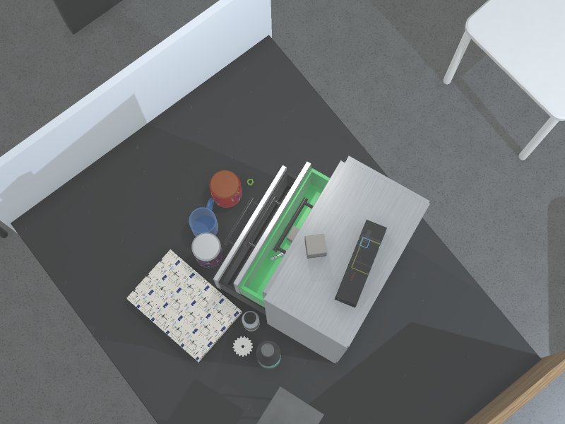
Compute the depth of pixel (269,299) in camera coordinates. Reply in plain English.
Answer:
About 2.00 m.
Need depth of the mug at (204,220) from the camera. Reply in plain English.
Answer:
The mug at (204,220) sits about 2.51 m away.
Is the box at (360,263) or is pixel (336,159) the farther one from the camera? Reply in plain English.
Answer:
Pixel (336,159) is farther.
What's the distance between the bottle at (268,355) and the book at (184,305)? Reply in plain English.
Answer:
Close to 0.33 m.
Depth to the book at (184,305), please. Reply in plain English.
Answer:
2.43 m.
